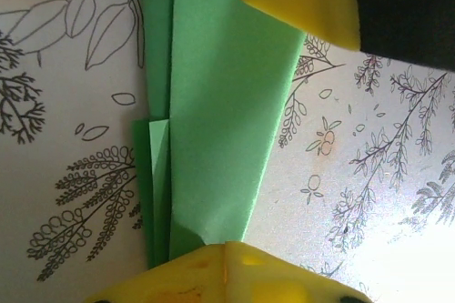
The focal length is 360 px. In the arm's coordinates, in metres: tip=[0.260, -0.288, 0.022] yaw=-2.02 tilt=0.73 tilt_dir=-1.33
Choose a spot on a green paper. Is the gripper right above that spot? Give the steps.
Green paper: at (235, 55)
Going straight down, the gripper lands at: (211, 252)
Gap right in the image: about 0.003 m
Gap up in the image: about 0.055 m
Image right, in the arm's axes = (cos(yaw), sin(yaw)) = (cos(-2.02), sin(-2.02)) = (-0.434, -0.901)
Image up, in the arm's axes = (-sin(yaw), cos(yaw)) = (0.901, -0.434)
Move = gap right * image right + gap up * image up = 0.003 * (-0.434, -0.901) + 0.055 * (0.901, -0.434) = (0.048, -0.027) m
New position = tip + move = (0.260, -0.288) + (0.048, -0.027) = (0.308, -0.315) m
Distance to move = sqrt(0.048^2 + (-0.027)^2) = 0.055 m
Lined up (within 0.02 m)? 0.055 >= 0.02, so no
